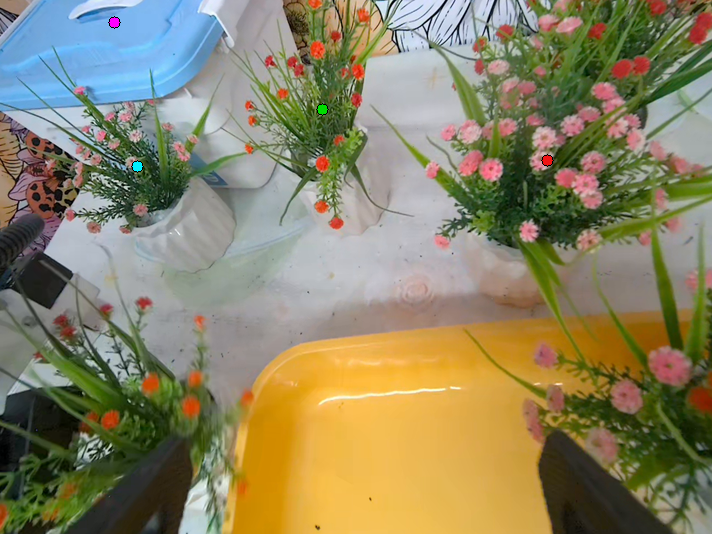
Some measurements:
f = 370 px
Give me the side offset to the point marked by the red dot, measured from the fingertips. Something like 0.090 meters to the right.
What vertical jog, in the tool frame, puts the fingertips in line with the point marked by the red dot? Should be 0.038 meters up.
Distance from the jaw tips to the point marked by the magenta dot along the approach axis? Approx. 0.348 meters.
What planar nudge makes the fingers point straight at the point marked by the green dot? Approximately 0.032 meters to the left and 0.043 meters up.
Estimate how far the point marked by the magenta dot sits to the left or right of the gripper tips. Roughly 0.244 meters to the left.
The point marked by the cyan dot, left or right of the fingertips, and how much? Should be 0.195 meters to the left.
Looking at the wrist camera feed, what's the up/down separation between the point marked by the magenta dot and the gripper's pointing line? Shift 0.101 meters up to line up.
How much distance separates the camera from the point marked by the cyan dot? About 0.321 meters from the camera.
